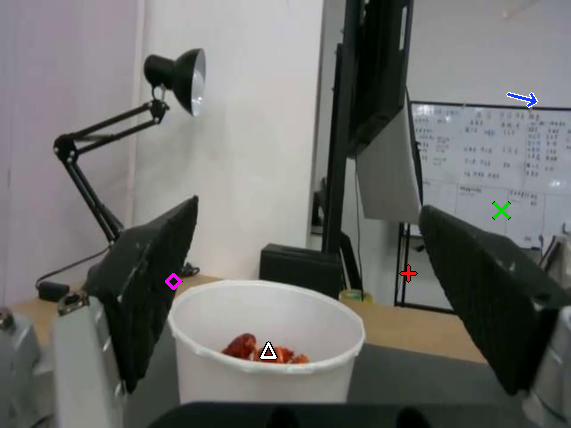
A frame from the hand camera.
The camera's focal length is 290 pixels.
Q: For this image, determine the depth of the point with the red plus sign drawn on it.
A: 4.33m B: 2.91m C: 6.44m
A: B: 2.91m
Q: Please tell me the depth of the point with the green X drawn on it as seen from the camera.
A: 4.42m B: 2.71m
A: B: 2.71m
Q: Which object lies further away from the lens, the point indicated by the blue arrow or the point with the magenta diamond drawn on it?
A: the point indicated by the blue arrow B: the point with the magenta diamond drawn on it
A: A: the point indicated by the blue arrow
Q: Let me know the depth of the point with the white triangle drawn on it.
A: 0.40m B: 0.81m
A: A: 0.40m
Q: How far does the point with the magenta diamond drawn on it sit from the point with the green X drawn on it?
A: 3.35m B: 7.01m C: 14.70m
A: A: 3.35m
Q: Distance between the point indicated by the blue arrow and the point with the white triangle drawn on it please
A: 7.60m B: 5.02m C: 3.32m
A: C: 3.32m
